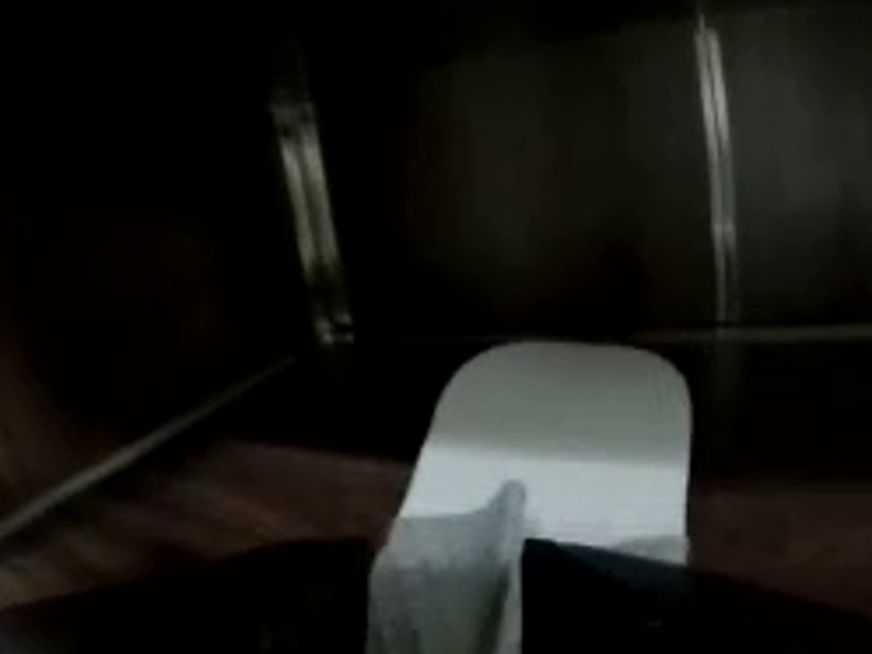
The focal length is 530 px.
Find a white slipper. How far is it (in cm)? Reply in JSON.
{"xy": [544, 431], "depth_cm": 20.9}
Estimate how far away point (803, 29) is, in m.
0.300
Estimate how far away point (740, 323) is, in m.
0.365
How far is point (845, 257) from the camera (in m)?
0.325
